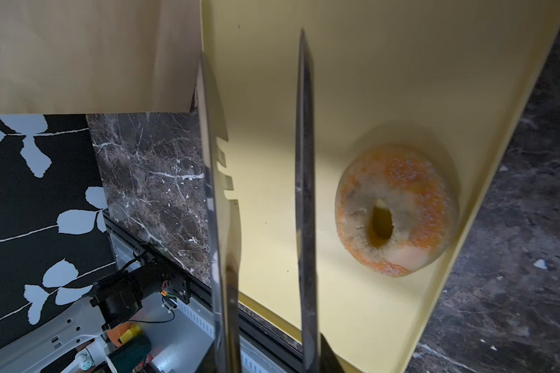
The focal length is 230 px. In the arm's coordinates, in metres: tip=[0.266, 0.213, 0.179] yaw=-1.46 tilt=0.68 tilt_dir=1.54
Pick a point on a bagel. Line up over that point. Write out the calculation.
Bagel: pixel (397, 211)
Going straight down, the gripper lands at: (366, 228)
Offset right in the picture ≈ 0.020 m
Offset up in the picture ≈ 0.020 m
Picture right, in the arm's axes = (cos(yaw), sin(yaw)) = (cos(-1.46), sin(-1.46)) = (0.111, -0.994)
Picture up, in the arm's axes = (-sin(yaw), cos(yaw)) = (0.994, 0.111)
Move = offset right × picture right + offset up × picture up = 0.020 × (0.111, -0.994) + 0.020 × (0.994, 0.111) = (0.022, -0.018) m
Goal = tip + move = (0.266, 0.213) + (0.022, -0.018) = (0.288, 0.195) m
Length of the move = √(0.022² + (-0.018)²) = 0.028 m
Already lined up (within 0.02 m)? 0.028 ≥ 0.02, so no
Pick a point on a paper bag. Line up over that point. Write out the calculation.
Paper bag: pixel (66, 53)
Going straight down, the gripper lands at: (366, 228)
Offset right in the picture ≈ -0.233 m
Offset up in the picture ≈ 0.125 m
Picture right, in the arm's axes = (cos(yaw), sin(yaw)) = (cos(-1.46), sin(-1.46)) = (0.111, -0.994)
Picture up, in the arm's axes = (-sin(yaw), cos(yaw)) = (0.994, 0.111)
Move = offset right × picture right + offset up × picture up = -0.233 × (0.111, -0.994) + 0.125 × (0.994, 0.111) = (0.098, 0.245) m
Goal = tip + move = (0.266, 0.213) + (0.098, 0.245) = (0.364, 0.458) m
Length of the move = √(0.098² + 0.245²) = 0.264 m
Already lined up (within 0.02 m)? 0.264 ≥ 0.02, so no
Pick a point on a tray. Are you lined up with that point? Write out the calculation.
Tray: pixel (348, 88)
Going straight down, the gripper lands at: (366, 228)
Offset right in the picture ≈ -0.038 m
Offset up in the picture ≈ 0.101 m
Picture right, in the arm's axes = (cos(yaw), sin(yaw)) = (cos(-1.46), sin(-1.46)) = (0.111, -0.994)
Picture up, in the arm's axes = (-sin(yaw), cos(yaw)) = (0.994, 0.111)
Move = offset right × picture right + offset up × picture up = -0.038 × (0.111, -0.994) + 0.101 × (0.994, 0.111) = (0.096, 0.049) m
Goal = tip + move = (0.266, 0.213) + (0.096, 0.049) = (0.362, 0.262) m
Length of the move = √(0.096² + 0.049²) = 0.108 m
Lined up (within 0.02 m)? 0.108 ≥ 0.02, so no
